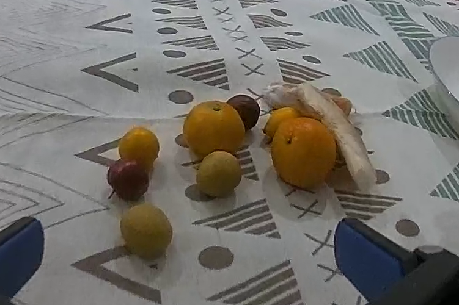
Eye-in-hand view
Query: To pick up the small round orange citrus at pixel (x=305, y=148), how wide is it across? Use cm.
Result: 4.0 cm
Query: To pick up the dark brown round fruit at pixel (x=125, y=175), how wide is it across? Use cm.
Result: 2.4 cm
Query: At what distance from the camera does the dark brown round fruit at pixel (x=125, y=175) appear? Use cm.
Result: 24.8 cm
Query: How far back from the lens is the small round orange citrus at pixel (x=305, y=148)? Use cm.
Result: 26.4 cm
